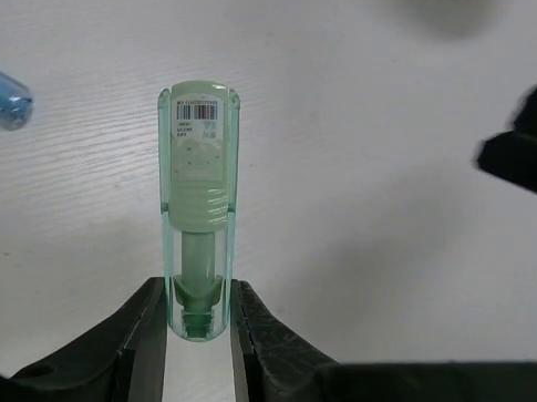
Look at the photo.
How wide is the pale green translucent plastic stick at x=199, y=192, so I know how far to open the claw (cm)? 2.4 cm
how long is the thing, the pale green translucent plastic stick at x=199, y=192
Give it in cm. 8.3 cm
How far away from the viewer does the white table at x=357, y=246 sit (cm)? 28.9 cm
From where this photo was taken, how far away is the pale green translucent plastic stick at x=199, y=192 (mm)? 136 mm
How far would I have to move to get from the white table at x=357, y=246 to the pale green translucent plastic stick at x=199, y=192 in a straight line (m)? 0.184 m
